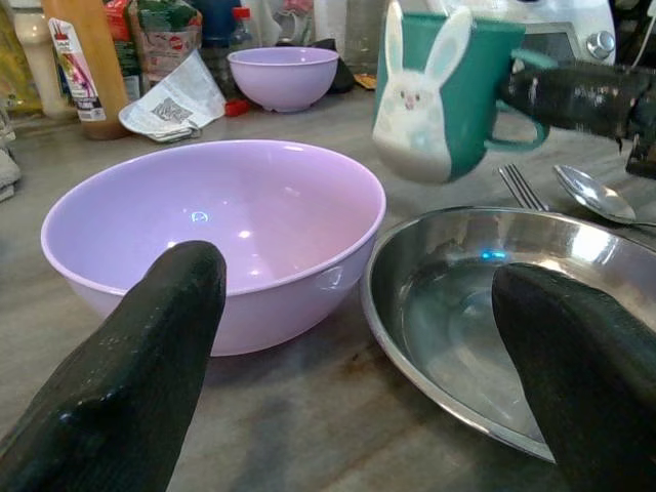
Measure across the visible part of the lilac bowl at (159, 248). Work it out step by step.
Real size ≈ 12.3 cm
Edge pixels: (42, 248), (371, 248)
Apparent size = 371 - 42 = 329 px
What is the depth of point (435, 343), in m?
0.189
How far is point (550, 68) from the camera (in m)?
0.206
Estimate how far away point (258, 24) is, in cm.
60.6
